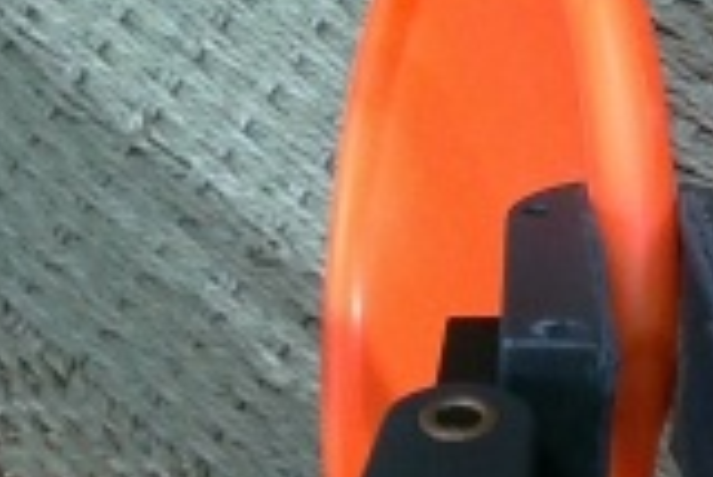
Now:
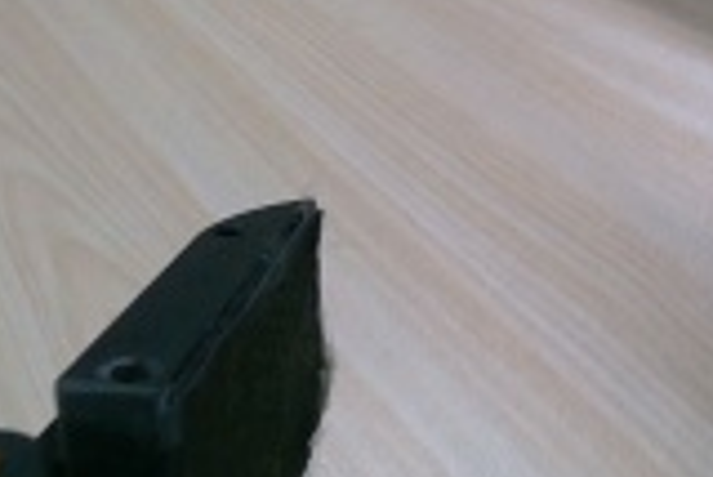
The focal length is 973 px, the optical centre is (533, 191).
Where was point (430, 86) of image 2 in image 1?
out of view
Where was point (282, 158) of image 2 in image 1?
out of view
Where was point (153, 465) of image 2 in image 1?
on the gripper
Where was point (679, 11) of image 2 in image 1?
out of view
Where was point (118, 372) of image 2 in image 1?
on the gripper
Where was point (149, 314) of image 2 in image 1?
on the gripper
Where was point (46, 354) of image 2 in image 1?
out of view
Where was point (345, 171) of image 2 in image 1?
out of view
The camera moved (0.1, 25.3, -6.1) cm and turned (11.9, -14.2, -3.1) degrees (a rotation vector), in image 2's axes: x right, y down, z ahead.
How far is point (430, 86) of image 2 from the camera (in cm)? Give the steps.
Same point in image 1: out of view, so can't triangulate
Depth by eye ~ 22.8 cm
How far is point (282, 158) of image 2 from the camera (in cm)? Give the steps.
Same point in image 1: out of view, so can't triangulate
Depth by eye ~ 24.0 cm
